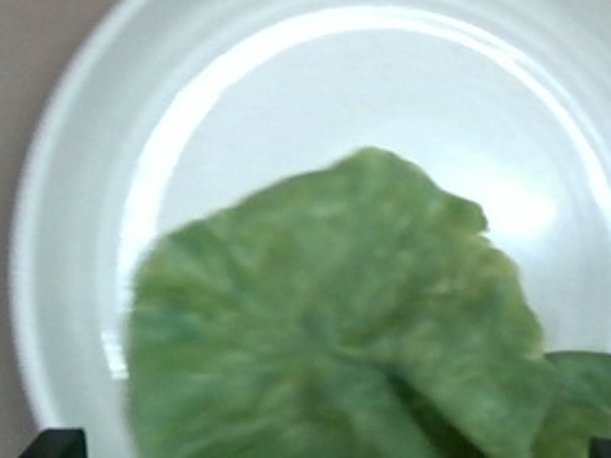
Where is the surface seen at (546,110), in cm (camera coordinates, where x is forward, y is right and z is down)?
(24.6, 7.2, -3.5)

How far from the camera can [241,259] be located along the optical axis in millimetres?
224

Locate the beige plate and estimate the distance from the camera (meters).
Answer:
[344, 14], 0.240 meters

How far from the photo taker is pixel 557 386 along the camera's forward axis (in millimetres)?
224

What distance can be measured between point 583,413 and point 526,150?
76 millimetres

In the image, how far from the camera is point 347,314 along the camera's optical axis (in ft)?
0.73

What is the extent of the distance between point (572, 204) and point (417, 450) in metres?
0.09

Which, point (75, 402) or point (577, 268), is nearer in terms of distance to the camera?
point (75, 402)

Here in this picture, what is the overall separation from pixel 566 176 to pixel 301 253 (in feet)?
0.28

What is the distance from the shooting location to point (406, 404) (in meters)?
0.22

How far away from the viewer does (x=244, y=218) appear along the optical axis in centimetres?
22.7

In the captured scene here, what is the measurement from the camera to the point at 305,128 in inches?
9.29

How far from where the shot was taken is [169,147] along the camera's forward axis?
0.750 feet

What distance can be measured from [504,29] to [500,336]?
9.1 cm

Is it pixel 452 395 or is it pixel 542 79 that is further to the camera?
pixel 542 79

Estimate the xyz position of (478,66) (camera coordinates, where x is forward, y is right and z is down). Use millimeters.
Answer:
(245, 51, -48)

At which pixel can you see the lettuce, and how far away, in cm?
(329,378), 22.1 cm

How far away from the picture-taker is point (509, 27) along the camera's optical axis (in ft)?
0.80
